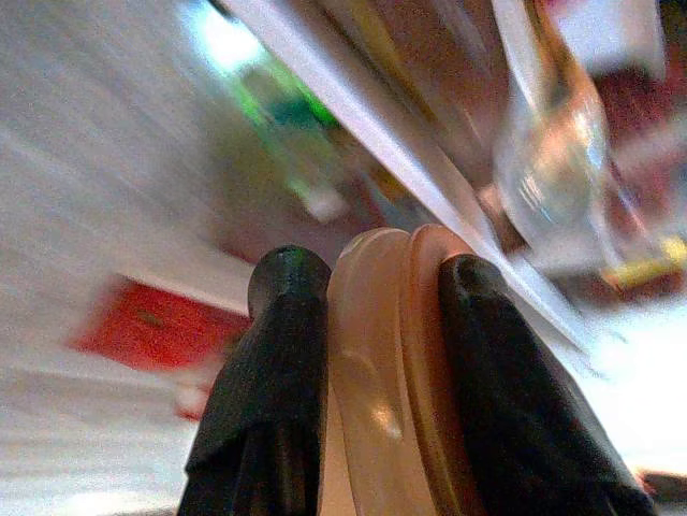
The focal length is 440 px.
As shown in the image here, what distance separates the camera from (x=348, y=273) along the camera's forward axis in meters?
0.090

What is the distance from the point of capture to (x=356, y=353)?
75 millimetres

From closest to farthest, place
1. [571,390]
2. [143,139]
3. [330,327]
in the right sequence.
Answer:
[571,390] → [330,327] → [143,139]

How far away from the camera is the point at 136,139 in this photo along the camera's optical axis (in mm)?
273

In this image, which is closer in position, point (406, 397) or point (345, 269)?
point (406, 397)

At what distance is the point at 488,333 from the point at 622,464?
2.3cm

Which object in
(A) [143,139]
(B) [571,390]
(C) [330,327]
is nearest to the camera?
(B) [571,390]

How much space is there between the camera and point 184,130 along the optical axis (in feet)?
0.918

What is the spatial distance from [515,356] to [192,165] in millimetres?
275

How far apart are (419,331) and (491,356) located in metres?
0.014

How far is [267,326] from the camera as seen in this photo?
2.80 inches

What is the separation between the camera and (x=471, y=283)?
79 mm

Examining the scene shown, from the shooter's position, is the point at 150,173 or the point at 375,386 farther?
the point at 150,173

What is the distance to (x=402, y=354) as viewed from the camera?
7.1cm

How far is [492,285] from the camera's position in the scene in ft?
0.257

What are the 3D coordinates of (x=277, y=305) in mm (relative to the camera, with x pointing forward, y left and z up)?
(77, 12, -9)

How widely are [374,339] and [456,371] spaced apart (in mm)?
15

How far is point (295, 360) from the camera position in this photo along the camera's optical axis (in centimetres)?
6.3

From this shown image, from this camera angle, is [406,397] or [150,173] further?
[150,173]

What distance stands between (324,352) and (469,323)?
0.023 metres

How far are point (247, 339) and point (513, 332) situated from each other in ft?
0.138

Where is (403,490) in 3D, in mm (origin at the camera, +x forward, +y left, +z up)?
(64, -8, -35)

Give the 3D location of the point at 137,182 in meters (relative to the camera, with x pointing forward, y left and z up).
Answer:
(0.288, 0.139, 0.049)
